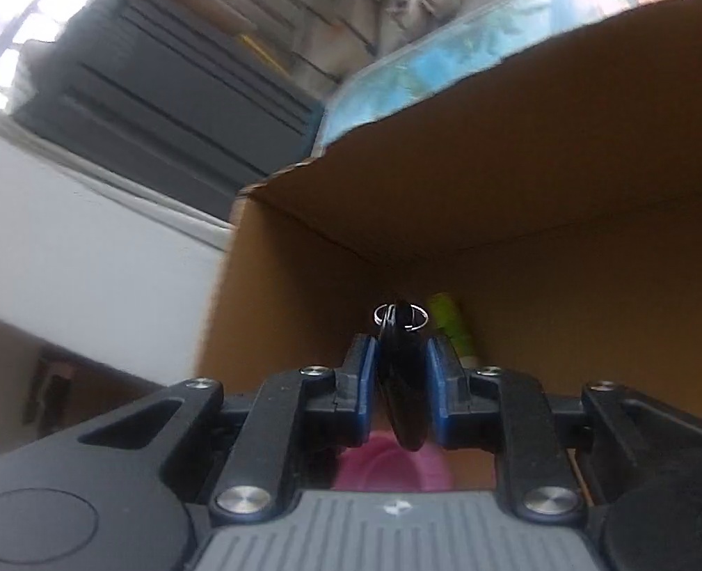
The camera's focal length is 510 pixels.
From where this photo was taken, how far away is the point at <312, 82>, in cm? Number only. 166.6
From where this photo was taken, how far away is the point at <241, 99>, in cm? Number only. 120.2
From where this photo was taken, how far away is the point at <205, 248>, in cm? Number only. 110.4
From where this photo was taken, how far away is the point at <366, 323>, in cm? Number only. 34.4
